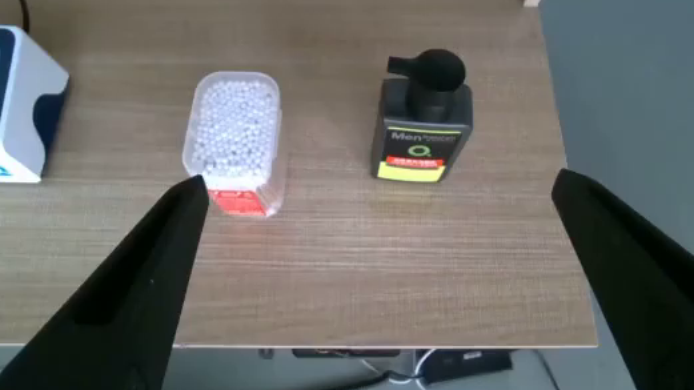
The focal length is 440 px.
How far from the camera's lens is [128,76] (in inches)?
15.66

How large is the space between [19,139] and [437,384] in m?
0.908

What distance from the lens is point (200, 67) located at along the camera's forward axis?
15.96 inches

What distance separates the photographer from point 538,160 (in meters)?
0.399

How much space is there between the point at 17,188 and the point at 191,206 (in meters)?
0.344

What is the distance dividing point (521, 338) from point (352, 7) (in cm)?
34.8

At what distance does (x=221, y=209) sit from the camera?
35.7cm

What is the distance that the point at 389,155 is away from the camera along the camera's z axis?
1.100 feet

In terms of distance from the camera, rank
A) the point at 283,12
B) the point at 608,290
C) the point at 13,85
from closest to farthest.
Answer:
the point at 608,290, the point at 13,85, the point at 283,12

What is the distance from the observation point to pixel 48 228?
344mm

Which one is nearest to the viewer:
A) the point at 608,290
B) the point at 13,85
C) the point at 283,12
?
the point at 608,290

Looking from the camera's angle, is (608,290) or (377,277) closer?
(608,290)

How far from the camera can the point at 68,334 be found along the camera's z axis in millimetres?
70

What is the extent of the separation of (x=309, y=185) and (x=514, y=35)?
0.268m

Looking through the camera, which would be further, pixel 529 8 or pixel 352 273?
pixel 529 8

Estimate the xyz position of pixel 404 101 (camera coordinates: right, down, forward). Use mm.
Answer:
(38, -63, 294)

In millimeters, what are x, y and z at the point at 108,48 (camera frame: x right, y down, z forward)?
(-228, -140, 407)

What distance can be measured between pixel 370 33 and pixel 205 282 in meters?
0.282

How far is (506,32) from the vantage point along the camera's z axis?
1.458 feet

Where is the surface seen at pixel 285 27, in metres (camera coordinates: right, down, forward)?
(-0.061, -0.166, 0.426)

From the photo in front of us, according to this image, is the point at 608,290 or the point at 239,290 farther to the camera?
the point at 239,290

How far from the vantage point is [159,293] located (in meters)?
0.086

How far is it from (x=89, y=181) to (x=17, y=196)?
0.058 metres
